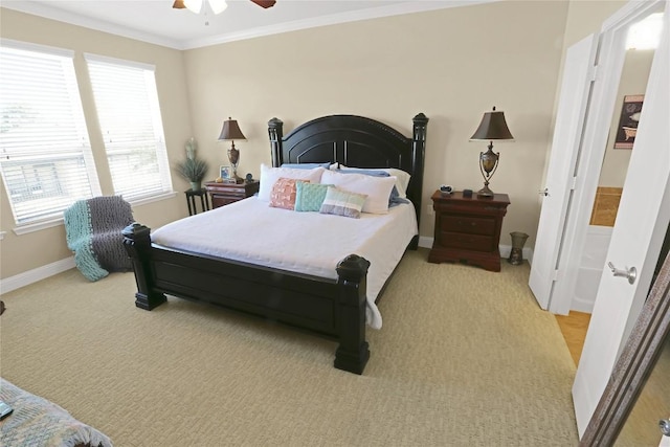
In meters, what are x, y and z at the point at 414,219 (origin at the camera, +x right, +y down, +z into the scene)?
(0.87, -0.05, 3.61)

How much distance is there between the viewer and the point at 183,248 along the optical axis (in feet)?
8.22

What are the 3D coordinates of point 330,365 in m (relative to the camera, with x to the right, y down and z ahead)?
(-0.03, 0.90, 2.09)

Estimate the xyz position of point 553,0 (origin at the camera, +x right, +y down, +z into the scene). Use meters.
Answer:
(1.95, -1.99, 2.95)

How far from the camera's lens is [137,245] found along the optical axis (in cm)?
257

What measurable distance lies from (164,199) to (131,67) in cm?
170

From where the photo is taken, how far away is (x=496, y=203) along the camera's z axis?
10.4 ft

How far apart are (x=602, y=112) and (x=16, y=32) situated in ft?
15.9

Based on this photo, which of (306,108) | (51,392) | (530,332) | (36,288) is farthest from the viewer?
(306,108)

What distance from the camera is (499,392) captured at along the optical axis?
186cm

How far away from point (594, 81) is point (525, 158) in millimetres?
1243

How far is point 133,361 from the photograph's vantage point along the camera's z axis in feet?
7.07

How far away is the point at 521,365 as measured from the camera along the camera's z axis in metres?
2.05

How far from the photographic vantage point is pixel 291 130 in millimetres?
4246

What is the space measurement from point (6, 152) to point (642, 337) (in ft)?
15.2

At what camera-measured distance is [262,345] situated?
2277 millimetres

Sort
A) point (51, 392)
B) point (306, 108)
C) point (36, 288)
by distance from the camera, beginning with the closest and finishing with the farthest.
point (51, 392) < point (36, 288) < point (306, 108)

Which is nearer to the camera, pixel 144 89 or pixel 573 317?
pixel 573 317

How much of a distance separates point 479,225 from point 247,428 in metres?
2.70

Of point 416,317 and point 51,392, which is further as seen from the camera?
point 416,317

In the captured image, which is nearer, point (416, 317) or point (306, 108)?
point (416, 317)

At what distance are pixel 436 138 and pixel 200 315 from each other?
2920mm

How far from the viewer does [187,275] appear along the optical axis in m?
2.50
